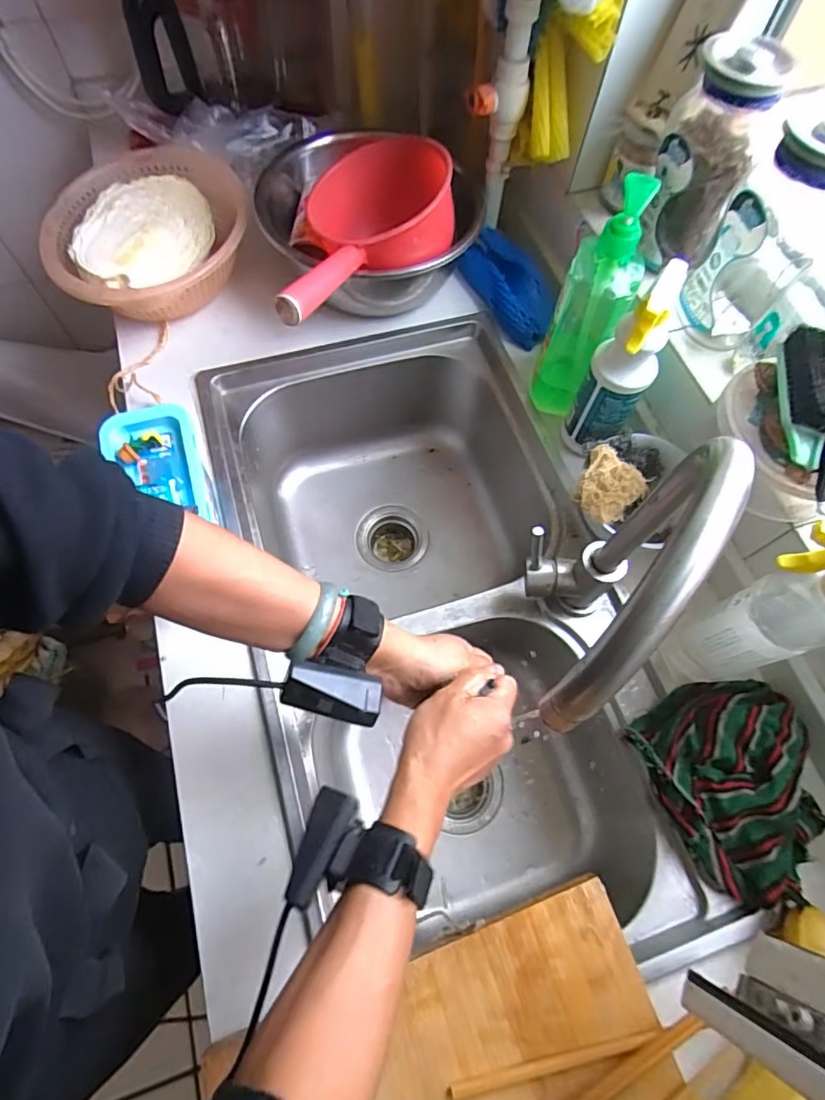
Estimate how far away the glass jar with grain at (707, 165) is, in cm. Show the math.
Edge pixels: (765, 37), (654, 270)
True span ≈ 26.1 cm
Apparent span = √((765 - 654)² + (270 - 37)²) = 258 px
Focal length ≈ 530 px
Distance = focal length × true span / apparent span = 530 × 26.1 / 258 = 53.6 cm
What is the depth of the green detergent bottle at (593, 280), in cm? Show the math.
Edge pixels: (645, 174), (549, 415)
True span ≈ 27.9 cm
Apparent span = √((645 - 549)² + (415 - 174)²) = 259 px
Distance = focal length × true span / apparent span = 530 × 27.9 / 259 = 57.1 cm
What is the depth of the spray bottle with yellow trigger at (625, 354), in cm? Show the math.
Edge pixels: (688, 264), (567, 445)
True span ≈ 22.6 cm
Apparent span = √((688 - 567)² + (445 - 264)²) = 218 px
Distance = focal length × true span / apparent span = 530 × 22.6 / 218 = 54.9 cm
